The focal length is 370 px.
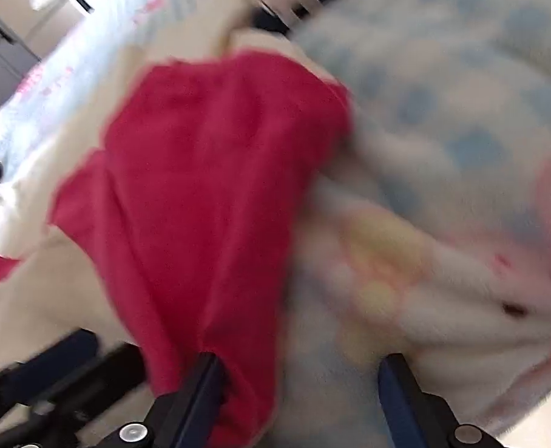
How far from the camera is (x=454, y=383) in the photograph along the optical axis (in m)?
0.093

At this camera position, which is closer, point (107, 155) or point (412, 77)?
point (412, 77)

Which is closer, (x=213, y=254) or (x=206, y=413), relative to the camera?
(x=206, y=413)

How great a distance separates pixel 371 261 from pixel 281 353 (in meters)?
0.040

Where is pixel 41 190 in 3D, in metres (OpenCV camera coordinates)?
(-0.264, -0.044, 0.362)

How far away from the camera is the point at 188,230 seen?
0.134m

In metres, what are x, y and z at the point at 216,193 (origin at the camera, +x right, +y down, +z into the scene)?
(-0.021, -0.011, 0.130)

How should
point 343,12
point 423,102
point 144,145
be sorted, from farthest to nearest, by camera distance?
1. point 343,12
2. point 144,145
3. point 423,102

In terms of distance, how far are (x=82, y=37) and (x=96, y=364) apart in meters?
1.195

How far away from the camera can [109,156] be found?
0.561 ft

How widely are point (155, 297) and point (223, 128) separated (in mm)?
67

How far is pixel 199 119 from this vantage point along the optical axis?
0.146m

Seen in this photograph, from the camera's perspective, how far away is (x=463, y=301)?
0.096 metres

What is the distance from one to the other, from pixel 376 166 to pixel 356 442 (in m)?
0.089

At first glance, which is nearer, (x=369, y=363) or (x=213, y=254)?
(x=369, y=363)

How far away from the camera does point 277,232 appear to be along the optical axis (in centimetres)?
11.6

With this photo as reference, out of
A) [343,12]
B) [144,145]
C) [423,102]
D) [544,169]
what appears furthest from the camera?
[343,12]

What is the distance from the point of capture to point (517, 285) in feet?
0.297

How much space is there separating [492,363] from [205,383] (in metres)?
0.085

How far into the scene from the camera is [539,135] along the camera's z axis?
0.085 meters

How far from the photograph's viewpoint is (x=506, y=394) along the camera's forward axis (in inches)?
3.79

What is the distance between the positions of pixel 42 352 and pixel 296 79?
0.550 ft

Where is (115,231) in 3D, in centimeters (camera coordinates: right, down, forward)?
(-7.1, 0.2, 15.6)
